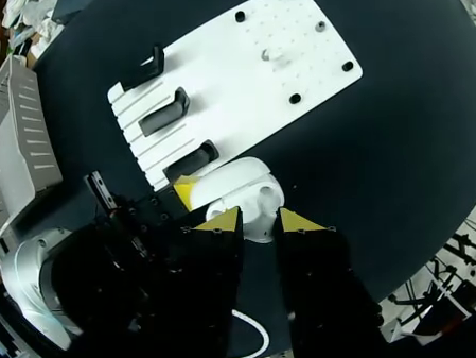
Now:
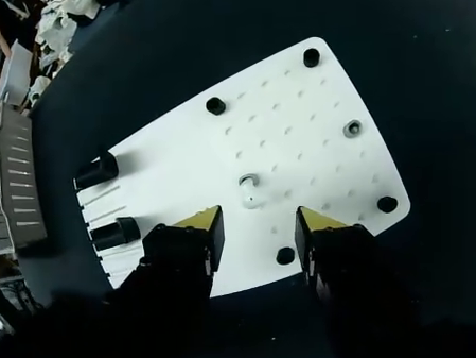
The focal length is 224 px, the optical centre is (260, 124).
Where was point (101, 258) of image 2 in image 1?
[138, 158]
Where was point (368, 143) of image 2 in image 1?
[330, 35]
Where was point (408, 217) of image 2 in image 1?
[362, 78]
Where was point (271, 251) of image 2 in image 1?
[285, 97]
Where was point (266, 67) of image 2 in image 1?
out of view
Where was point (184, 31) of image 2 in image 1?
out of view
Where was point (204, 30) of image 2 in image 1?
out of view
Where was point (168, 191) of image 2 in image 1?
[209, 72]
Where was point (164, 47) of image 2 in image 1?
out of view
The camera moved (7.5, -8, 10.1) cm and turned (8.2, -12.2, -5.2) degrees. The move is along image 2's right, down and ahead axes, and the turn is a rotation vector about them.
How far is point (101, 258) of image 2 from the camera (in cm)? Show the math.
In image 1: (138, 158)
Lens distortion: too large to triangulate
Depth by eye: about 16.6 cm
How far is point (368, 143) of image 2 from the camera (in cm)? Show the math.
In image 1: (330, 35)
Lens distortion: too large to triangulate
Depth by eye: about 14.7 cm
